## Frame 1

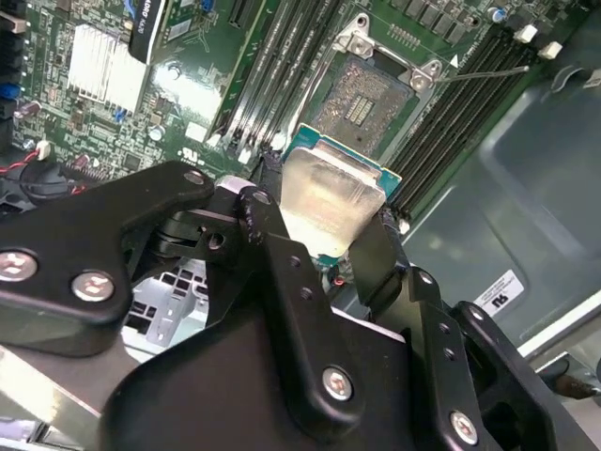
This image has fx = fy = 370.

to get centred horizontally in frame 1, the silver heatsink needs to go right.
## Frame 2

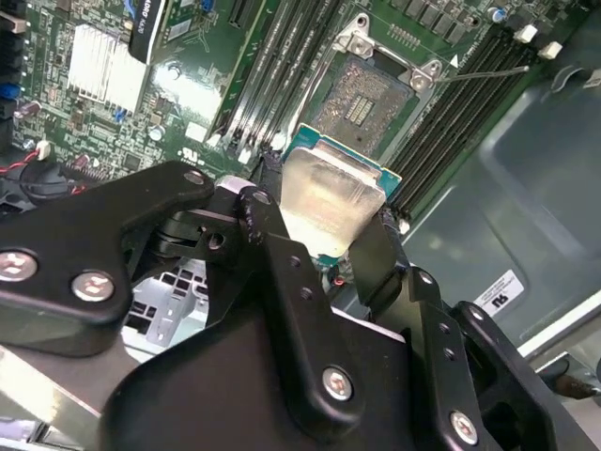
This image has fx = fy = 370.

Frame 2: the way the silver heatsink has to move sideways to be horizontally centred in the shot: right.
